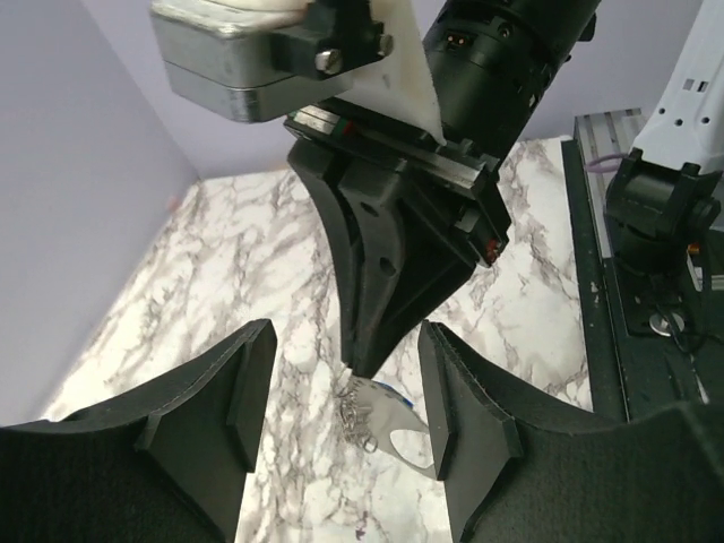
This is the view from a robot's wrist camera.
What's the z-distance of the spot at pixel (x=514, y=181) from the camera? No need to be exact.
66 cm.
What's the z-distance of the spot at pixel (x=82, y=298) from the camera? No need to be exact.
70 cm.
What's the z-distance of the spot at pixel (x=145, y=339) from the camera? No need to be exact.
66 cm.
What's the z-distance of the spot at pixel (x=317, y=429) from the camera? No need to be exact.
49 cm.
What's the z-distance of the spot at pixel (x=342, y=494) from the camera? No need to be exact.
44 cm.
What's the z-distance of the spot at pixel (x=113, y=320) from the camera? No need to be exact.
71 cm.
